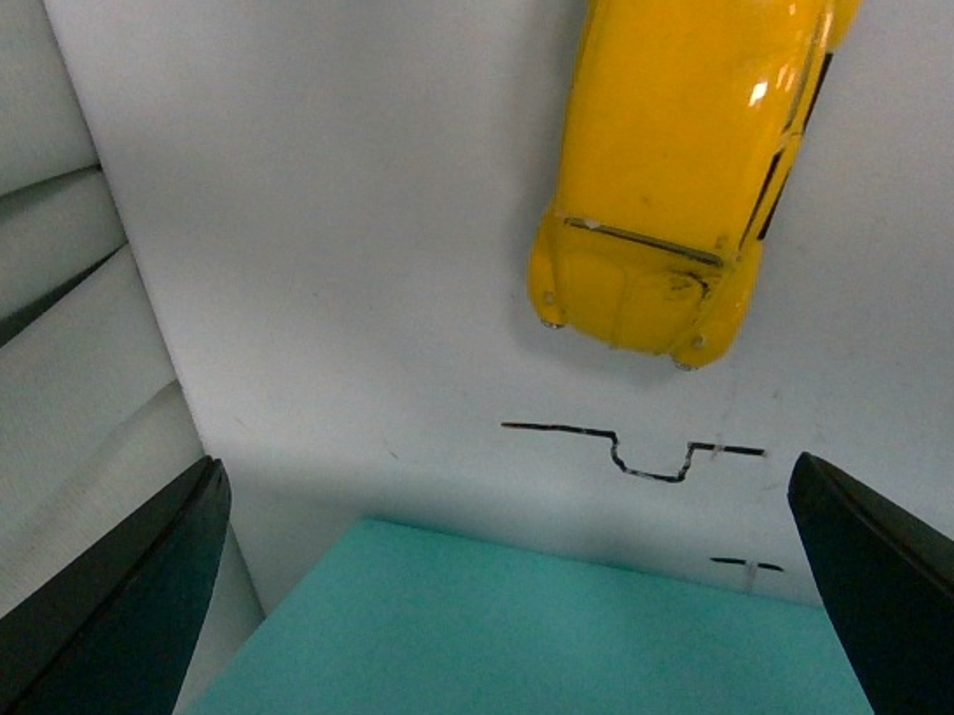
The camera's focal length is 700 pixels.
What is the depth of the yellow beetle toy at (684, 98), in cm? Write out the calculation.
Physical span ≈ 4.0 cm
Opposite edges: (575, 67), (803, 132)
Span in the image = √((803 - 575)² + (132 - 67)²) = 237 px
Depth = focal length · physical span / span in the image = 700 · 4.0 / 237 = 11.8 cm
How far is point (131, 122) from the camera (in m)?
0.20
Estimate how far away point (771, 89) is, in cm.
10.6
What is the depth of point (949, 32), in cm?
12.4
